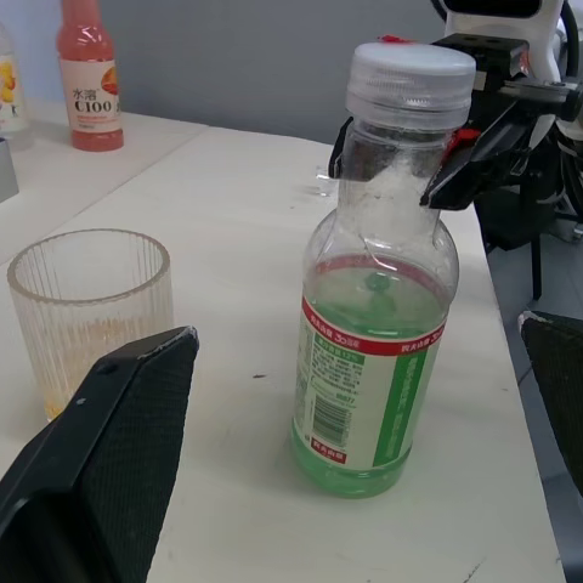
gripper opening for the cap at column 403, row 85: 1.5 inches
more remote of the bottle at column 381, row 261 and the cap at column 403, row 85: The bottle
